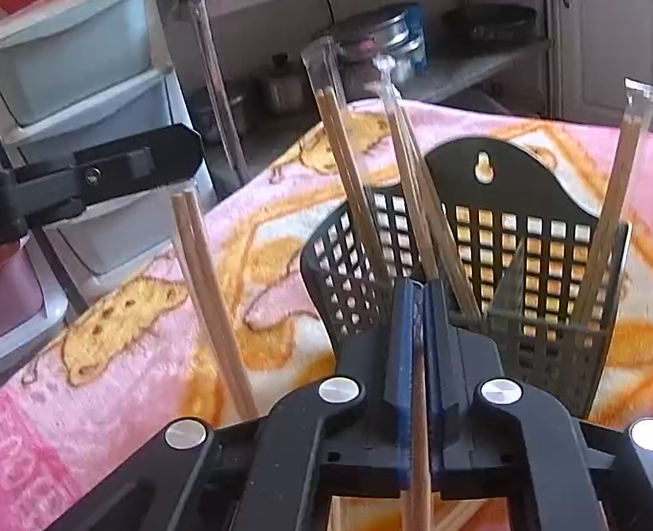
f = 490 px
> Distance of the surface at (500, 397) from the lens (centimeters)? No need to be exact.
Approx. 8 cm
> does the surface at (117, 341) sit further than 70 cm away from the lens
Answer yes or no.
No
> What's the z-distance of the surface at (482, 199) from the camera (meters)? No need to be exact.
Approx. 0.27 m
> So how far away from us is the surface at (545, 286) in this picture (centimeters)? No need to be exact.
Approx. 28 cm
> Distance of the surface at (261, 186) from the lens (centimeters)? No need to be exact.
Approx. 62 cm
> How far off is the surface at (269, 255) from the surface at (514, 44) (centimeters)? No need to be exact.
Approx. 124 cm
